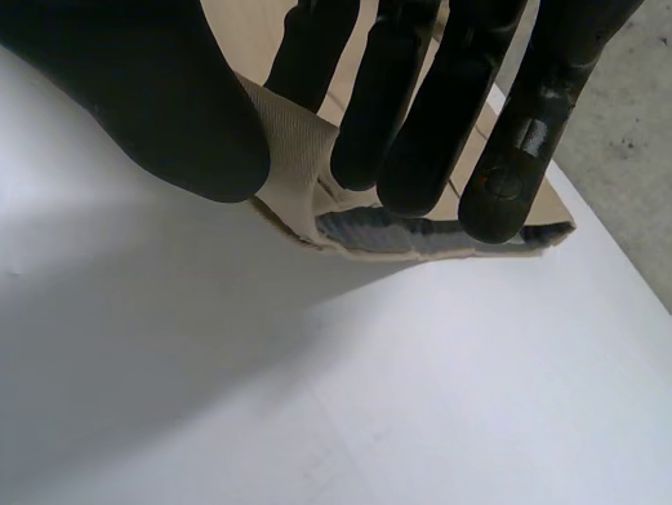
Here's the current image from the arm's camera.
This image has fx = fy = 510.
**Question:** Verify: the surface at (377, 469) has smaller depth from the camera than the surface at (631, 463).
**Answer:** Yes.

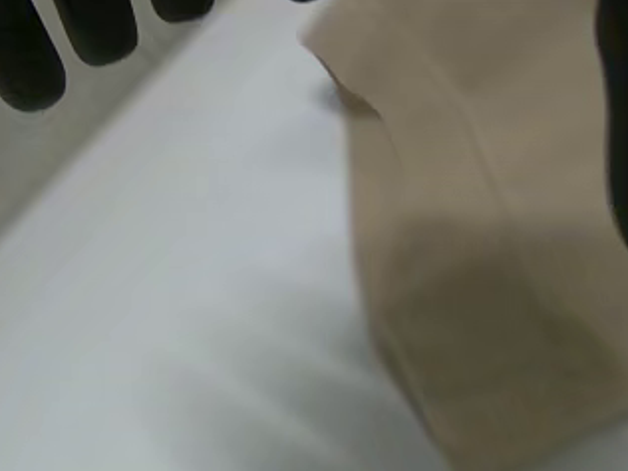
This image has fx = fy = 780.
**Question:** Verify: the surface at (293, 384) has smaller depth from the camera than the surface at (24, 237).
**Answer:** Yes.

